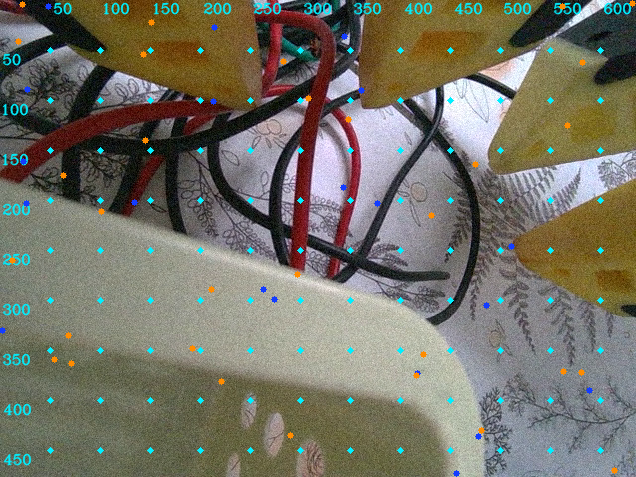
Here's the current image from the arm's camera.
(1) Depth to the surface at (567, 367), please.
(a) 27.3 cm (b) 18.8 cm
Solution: b
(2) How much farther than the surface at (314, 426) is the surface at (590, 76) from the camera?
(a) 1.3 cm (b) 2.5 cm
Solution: b
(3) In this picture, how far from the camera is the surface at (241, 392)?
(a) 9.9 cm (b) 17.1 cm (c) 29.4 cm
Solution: a
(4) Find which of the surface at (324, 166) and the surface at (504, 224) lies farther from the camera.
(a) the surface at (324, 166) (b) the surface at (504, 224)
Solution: b
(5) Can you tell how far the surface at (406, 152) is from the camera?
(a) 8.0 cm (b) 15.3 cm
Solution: b
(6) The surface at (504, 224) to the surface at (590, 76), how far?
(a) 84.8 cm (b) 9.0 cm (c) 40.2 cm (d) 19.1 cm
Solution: b
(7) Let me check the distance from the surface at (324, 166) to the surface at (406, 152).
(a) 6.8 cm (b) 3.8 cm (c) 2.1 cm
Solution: b
